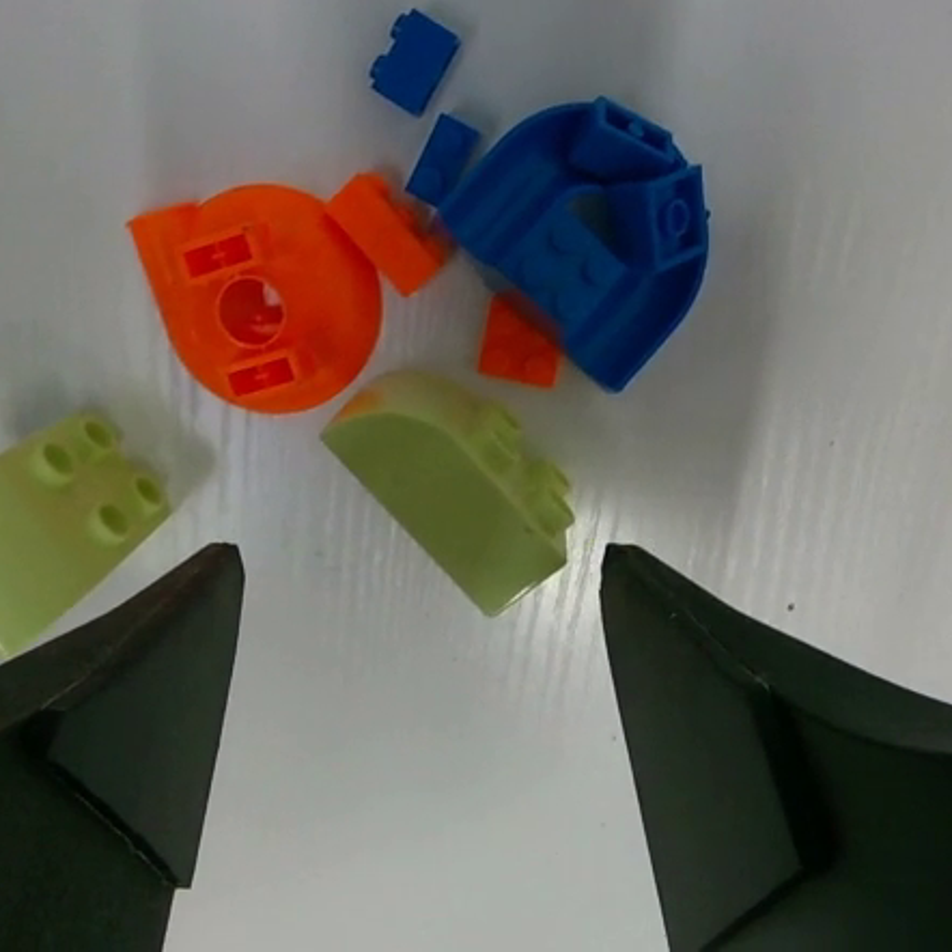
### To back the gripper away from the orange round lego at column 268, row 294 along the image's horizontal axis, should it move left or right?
Right

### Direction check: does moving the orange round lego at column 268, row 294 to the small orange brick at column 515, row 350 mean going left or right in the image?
Right

